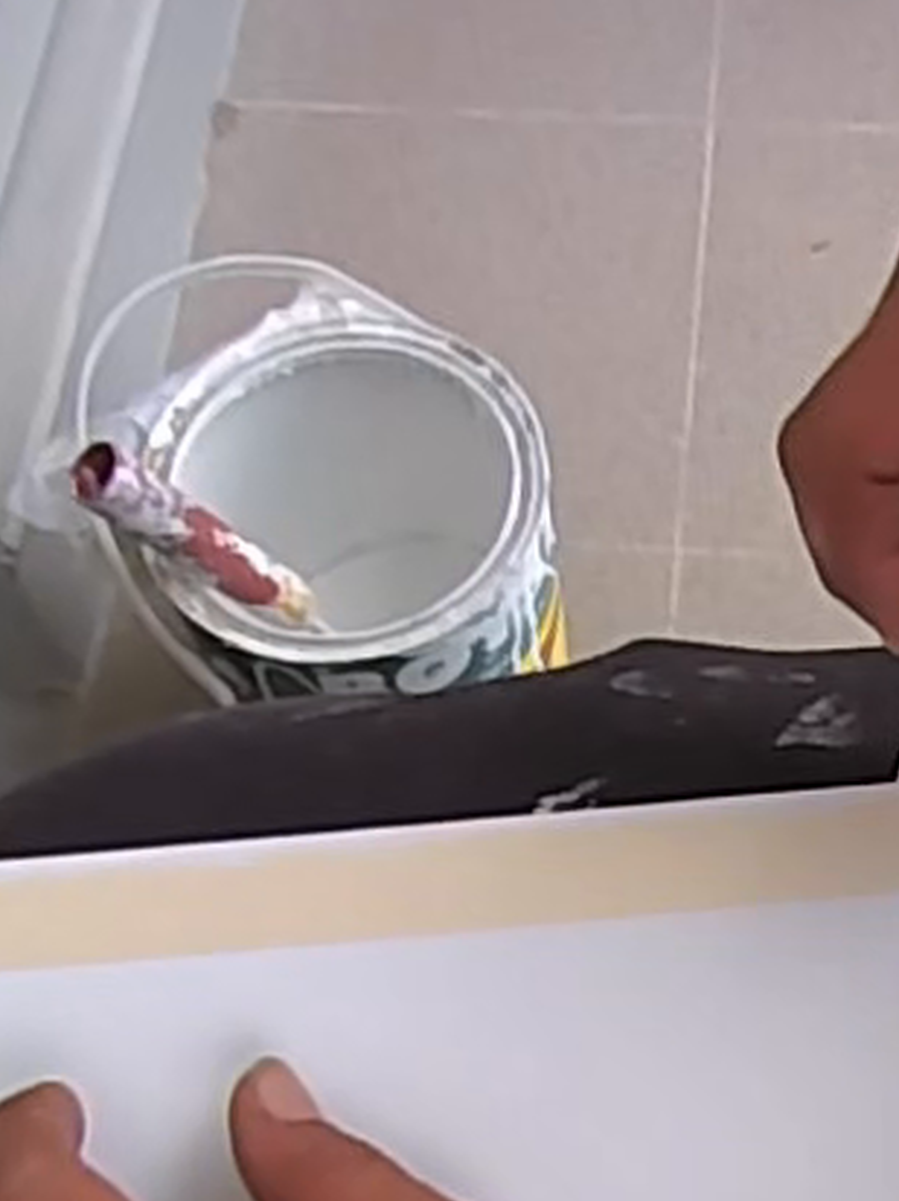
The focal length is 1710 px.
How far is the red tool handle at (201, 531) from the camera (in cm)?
66.4
